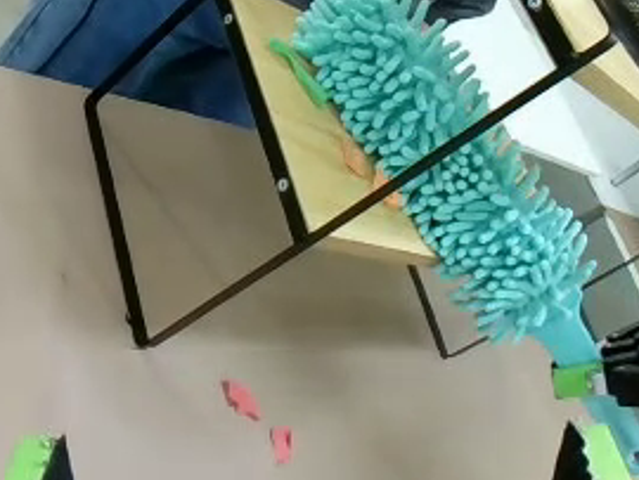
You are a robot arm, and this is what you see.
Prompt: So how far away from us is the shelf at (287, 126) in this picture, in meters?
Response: Roughly 0.525 m.

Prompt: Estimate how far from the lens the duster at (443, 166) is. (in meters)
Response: Roughly 0.553 m.

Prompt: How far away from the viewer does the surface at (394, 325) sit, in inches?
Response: Roughly 33.0 in.

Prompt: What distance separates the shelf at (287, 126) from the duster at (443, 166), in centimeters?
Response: Roughly 10.7 cm.

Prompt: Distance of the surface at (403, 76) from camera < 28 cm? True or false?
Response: False.

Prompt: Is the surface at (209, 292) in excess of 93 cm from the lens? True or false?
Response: False.

